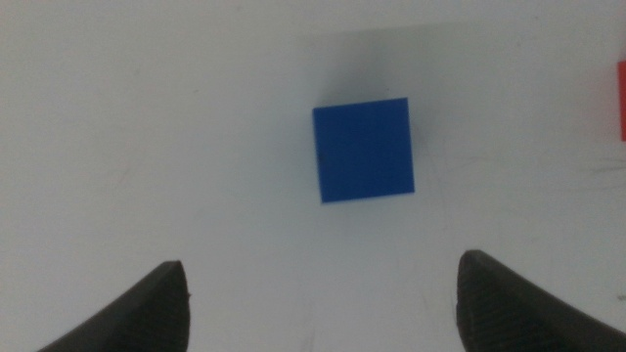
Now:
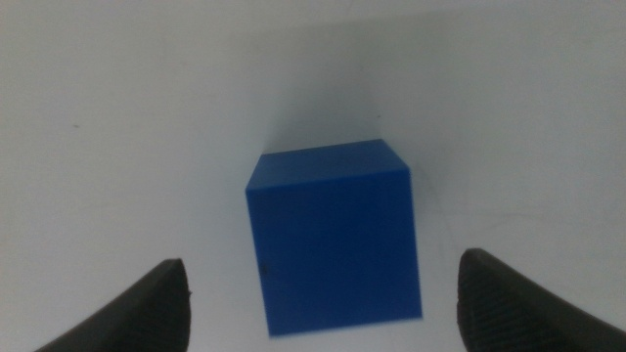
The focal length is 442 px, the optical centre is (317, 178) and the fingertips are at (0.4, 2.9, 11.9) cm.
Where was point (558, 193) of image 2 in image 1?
[506, 143]
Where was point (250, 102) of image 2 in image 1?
[307, 77]
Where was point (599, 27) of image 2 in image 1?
[525, 36]
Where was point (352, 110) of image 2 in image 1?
[371, 84]
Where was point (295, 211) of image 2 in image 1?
[341, 121]
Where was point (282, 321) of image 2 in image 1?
[330, 189]
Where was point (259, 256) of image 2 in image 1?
[318, 149]
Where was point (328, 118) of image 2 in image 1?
[355, 89]
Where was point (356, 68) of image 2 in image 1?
[374, 58]
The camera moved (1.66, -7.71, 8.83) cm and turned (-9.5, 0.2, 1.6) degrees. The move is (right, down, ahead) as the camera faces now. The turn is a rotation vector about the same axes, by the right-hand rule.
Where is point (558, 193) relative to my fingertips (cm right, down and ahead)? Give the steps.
In image 1: (506, 143)
Lens distortion: small
Corrected for the turn = (506, 143) rotated by (9.5, -0.2, -1.6) degrees = (507, 62)
Parallax in y = 62 - 193 = -131 px
Pixels from centre = 62 - 178 = -116 px
Depth = (focal length * move down - pixels from centre * move ahead) / parallax = (442 * (-7.71) - (-116) * 8.83) / (-131) = (-3407.82 - (-1024.28)) / (-131) = -2383.54 / (-131) = 18.2 cm
Right of the camera = (x - centre x) * depth / focal length = (558 - 317) * 18.2 / 442 = 9.9 cm
Down from the camera = (y - centre y) * depth / focal length = (193 - 178) * 18.2 / 442 = 0.6 cm
From the fingertips = (right, down, depth) - fingertips = (9.9, 0.6, 18.2) - (0.4, 2.9, 11.9) = (9.5, -2.3, 6.3) cm
Is that point where the fingertips would close? no
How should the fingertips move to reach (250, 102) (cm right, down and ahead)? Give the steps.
In image 1: (307, 77)
Lens distortion: small
Corrected for the turn = (307, 77) rotated by (9.5, -0.2, -1.6) degrees = (301, -4)
Parallax in y = -4 - 102 = -106 px
Pixels from centre = -4 - 178 = -182 px
Depth = (focal length * move down - pixels from centre * move ahead) / parallax = (442 * (-7.71) - (-182) * 8.83) / (-106) = (-3407.82 - (-1607.06)) / (-106) = -1800.76 / (-106) = 17.0 cm
Right of the camera = (x - centre x) * depth / focal length = (250 - 317) * 17.0 / 442 = -2.6 cm
Down from the camera = (y - centre y) * depth / focal length = (102 - 178) * 17.0 / 442 = -2.9 cm
From the fingertips = (right, down, depth) - fingertips = (-2.6, -2.9, 17.0) - (0.4, 2.9, 11.9) = (-3.0, -5.8, 5.1) cm
Is that point where the fingertips would close? no
